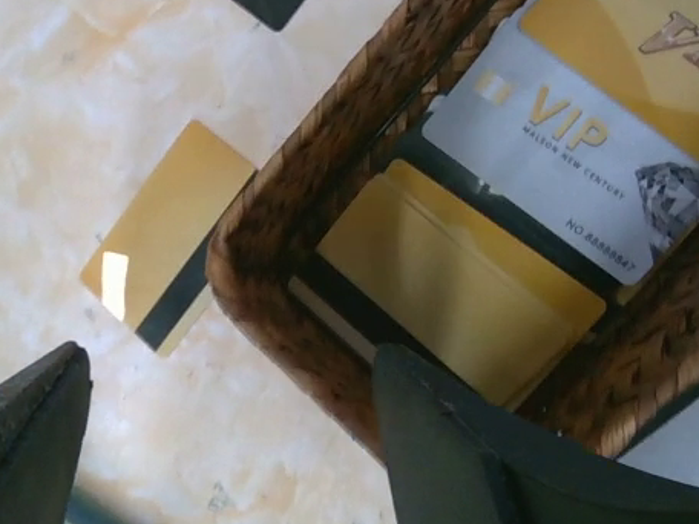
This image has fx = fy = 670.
**If someone looks at this photo as it is, which side, left or right, should they search for the gold card @ (144, 270)?
[A] right
[B] left**
B

**What sign is the gold card @ (144, 270)'s horizontal offset from centre if leftward counts as positive, positive or negative?
[A] negative
[B] positive**
B

